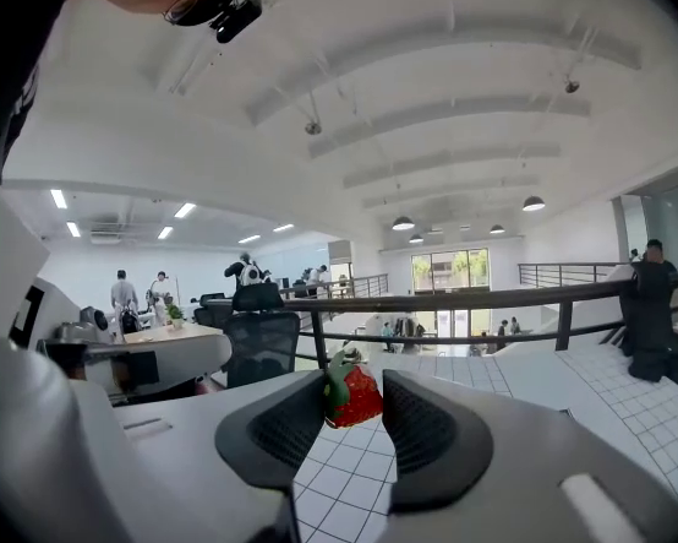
Using depth, how far is the point at (403, 248) from the point at (485, 148), in cm? Return JSON. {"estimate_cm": 405}
Which has the larger depth value, the point at (249, 289) or the point at (485, 163)? Return JSON. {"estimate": "point at (485, 163)"}
I'd like to know the distance between the point at (448, 152) and the point at (446, 178). Give it in cm. Return JSON. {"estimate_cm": 92}
Between the point at (446, 178) and the point at (403, 248), which is further from where the shot was taken? Return JSON. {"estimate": "point at (403, 248)"}
I'm wondering how far the point at (337, 218) is from the point at (249, 289). Give it in cm. Return JSON. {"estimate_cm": 387}
What distance is the point at (485, 148) from the camera at, in cm? Return JSON. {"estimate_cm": 296}
